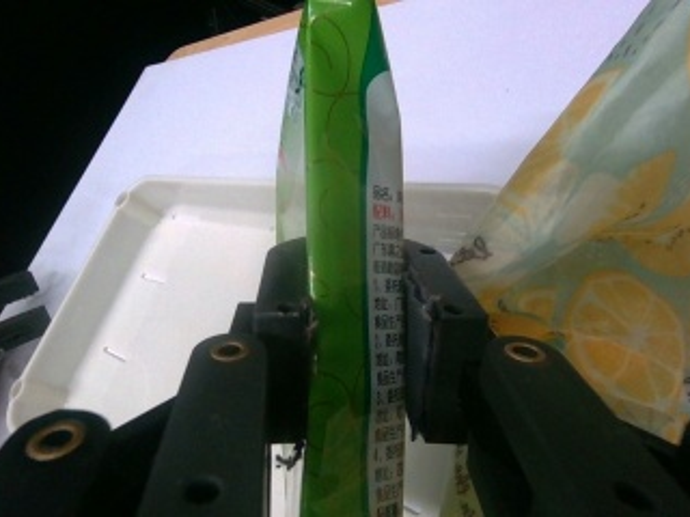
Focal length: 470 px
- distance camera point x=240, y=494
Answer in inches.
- About 1.9 inches.
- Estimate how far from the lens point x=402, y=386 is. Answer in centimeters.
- About 9.0 centimeters.
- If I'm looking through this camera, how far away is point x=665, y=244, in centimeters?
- About 17.2 centimeters.
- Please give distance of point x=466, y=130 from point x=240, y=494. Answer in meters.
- About 0.264 meters.
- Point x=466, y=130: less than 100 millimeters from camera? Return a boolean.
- False
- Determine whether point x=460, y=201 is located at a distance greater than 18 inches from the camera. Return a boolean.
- False
